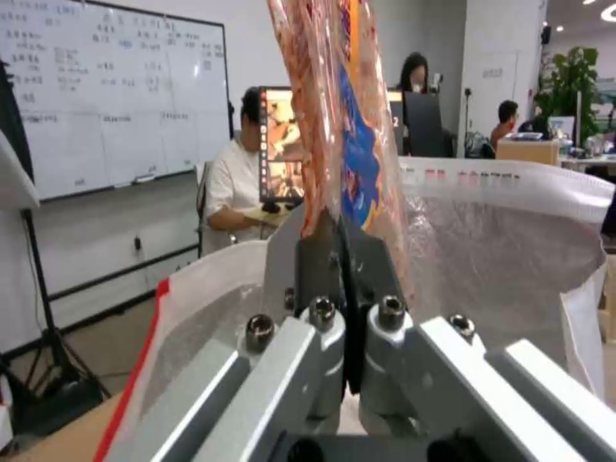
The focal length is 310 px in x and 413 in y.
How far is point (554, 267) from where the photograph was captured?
8.89 inches

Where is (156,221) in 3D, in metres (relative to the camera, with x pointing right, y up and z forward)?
(-1.341, 0.090, 2.748)

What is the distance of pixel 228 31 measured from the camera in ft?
9.891

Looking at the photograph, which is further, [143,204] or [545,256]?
[143,204]

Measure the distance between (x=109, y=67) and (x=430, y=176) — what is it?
8.592 feet

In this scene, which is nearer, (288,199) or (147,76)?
(288,199)

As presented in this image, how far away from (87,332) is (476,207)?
285.5cm

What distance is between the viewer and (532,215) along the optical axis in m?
0.240

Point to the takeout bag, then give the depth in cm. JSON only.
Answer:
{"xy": [514, 256], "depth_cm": 24.8}

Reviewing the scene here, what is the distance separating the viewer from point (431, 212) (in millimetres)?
302

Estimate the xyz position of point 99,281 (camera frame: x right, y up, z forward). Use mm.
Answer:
(-1629, -273, 2414)

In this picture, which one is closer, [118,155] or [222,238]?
[222,238]

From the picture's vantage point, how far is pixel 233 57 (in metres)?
3.097

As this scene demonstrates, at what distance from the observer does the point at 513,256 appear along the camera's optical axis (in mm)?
249

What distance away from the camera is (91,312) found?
241.8cm

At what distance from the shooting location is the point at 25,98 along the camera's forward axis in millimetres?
1908

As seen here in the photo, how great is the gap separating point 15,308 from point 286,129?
2.162m

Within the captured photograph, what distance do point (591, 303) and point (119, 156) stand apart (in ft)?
8.916
